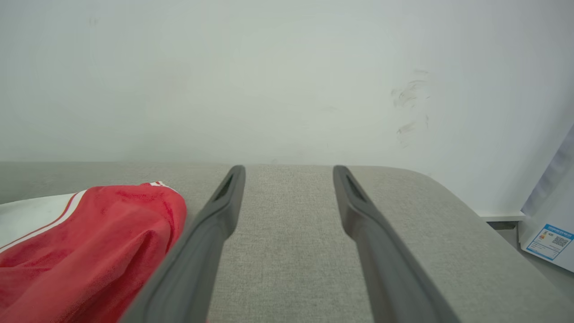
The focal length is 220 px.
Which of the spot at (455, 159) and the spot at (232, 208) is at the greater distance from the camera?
The spot at (455, 159) sits farther back.
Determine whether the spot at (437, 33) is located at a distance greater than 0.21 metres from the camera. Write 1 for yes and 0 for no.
1
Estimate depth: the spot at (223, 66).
0.506 metres from the camera.
